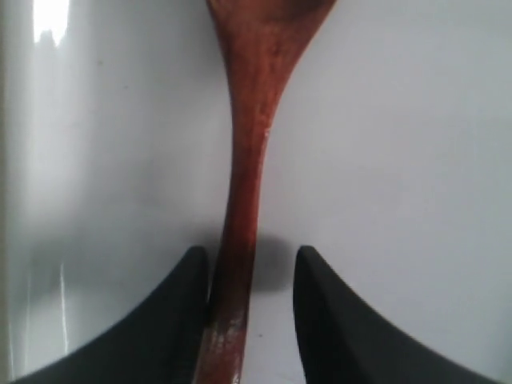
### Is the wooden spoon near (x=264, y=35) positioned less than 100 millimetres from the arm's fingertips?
yes

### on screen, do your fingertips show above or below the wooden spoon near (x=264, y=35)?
below

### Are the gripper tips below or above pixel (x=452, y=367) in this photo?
above

